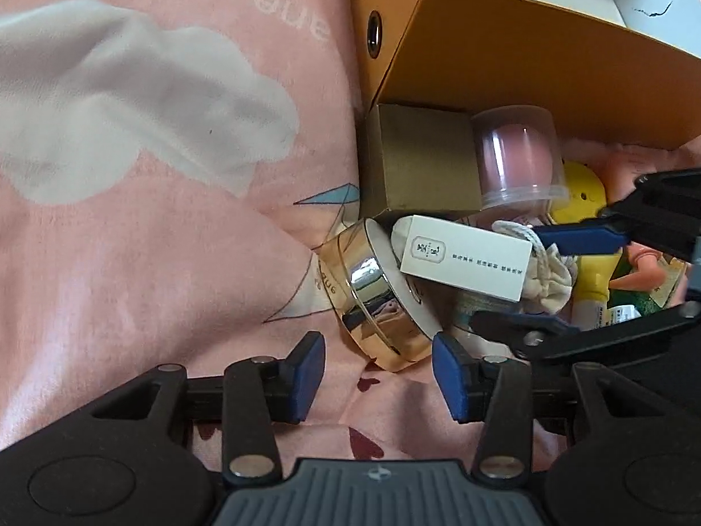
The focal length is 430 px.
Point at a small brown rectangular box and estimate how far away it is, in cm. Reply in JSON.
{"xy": [419, 165], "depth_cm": 22.0}
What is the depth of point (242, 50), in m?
0.18
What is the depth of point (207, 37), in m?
0.17
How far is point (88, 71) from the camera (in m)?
0.13
